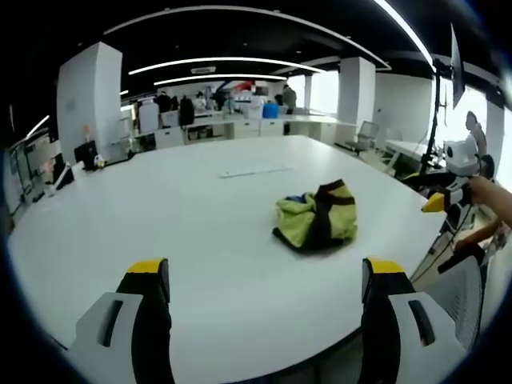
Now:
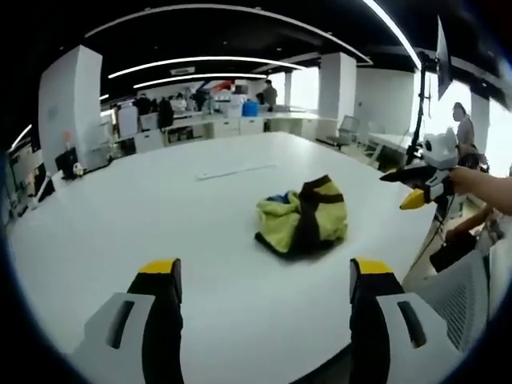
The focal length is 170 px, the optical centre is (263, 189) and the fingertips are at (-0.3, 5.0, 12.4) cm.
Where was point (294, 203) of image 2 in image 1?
[309, 203]
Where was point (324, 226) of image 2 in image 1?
[336, 225]
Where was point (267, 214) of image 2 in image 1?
[285, 212]
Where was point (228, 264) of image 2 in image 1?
[246, 255]
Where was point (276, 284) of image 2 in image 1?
[289, 275]
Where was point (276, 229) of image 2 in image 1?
[292, 225]
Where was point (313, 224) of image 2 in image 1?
[326, 223]
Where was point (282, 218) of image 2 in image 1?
[298, 215]
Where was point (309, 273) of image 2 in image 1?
[320, 268]
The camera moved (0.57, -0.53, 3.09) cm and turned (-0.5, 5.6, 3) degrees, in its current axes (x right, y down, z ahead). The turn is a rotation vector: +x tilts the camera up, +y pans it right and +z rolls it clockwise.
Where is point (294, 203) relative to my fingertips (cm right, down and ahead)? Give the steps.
In image 1: (309, 203)
Lens distortion: small
Corrected for the turn = (309, 203) rotated by (0.5, -5.6, -3) degrees = (292, 199)
Shift in y = 199 − 203 = -4 px, too small to triangulate
Depth by eye ≈ 34.0 cm
Right of the camera = (x − centre x) × depth / focal length = (294 − 263) × 34.0 / 170 = 6.2 cm
Down from the camera = (y − centre y) × depth / focal length = (203 − 189) × 34.0 / 170 = 2.8 cm
From the fingertips = (right, down, depth) − fingertips = (6.2, 2.8, 34.0) − (-0.3, 5.0, 12.4) = (6.5, -2.2, 21.6) cm
Between the fingers? no
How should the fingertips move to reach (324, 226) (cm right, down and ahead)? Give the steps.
In image 1: (336, 225)
Lens distortion: small
Corrected for the turn = (336, 225) rotated by (0.5, -5.6, -3) degrees = (319, 219)
Shift in y = 219 − 226 = -7 px, too small to triangulate
Depth by eye ≈ 29.4 cm
Right of the camera ≈ 11.2 cm
Down from the camera ≈ 6.7 cm
From the fingertips = (right, down, depth) − fingertips = (11.2, 6.7, 29.4) − (-0.3, 5.0, 12.4) = (11.5, 1.7, 17.0) cm
Between the fingers? no
